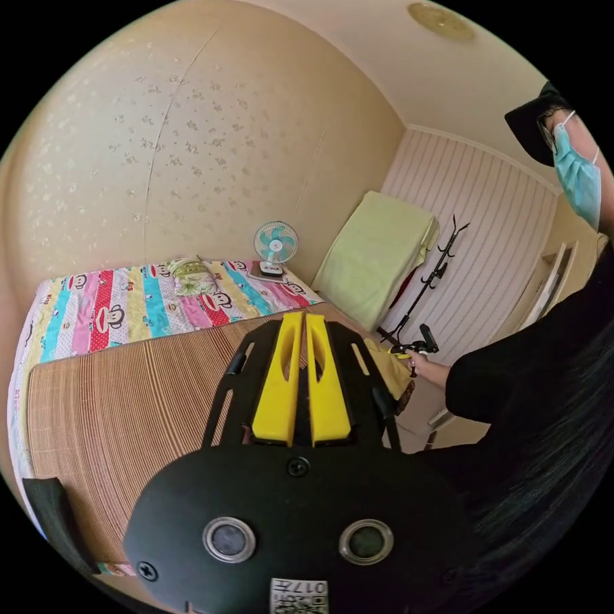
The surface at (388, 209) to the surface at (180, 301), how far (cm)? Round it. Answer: 222cm
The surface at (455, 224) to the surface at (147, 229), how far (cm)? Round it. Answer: 295cm
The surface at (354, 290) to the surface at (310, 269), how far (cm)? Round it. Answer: 62cm
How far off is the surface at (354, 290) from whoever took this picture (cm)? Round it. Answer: 217cm
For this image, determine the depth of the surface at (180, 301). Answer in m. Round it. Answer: 1.07m
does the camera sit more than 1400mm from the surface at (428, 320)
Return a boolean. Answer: true
